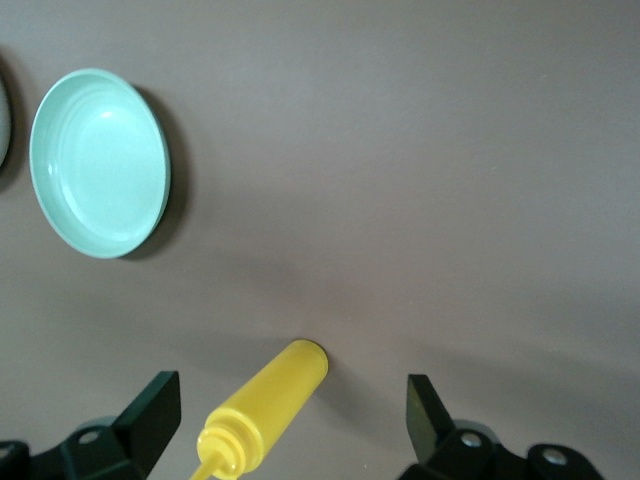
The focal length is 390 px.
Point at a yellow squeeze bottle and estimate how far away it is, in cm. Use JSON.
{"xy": [243, 429], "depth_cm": 25.3}
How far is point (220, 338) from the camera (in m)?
0.420
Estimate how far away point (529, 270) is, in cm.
30.4
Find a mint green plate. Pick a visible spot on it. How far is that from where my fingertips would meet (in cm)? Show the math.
Where the fingertips would meet: at (296, 382), depth ≈ 16.4 cm
Mint green plate: at (101, 169), depth ≈ 43.6 cm
Ahead = object depth − fingertip depth = 43.6 − 16.4 = 27.2 cm
Right of the fingertips ≈ -24.0 cm
Down from the fingertips ≈ -14.2 cm
Distance = √(ahead² + right² + down²) = √(27.2² + (-24.0)² + (-14.2)²) = 39.0 cm
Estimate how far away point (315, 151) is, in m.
0.352
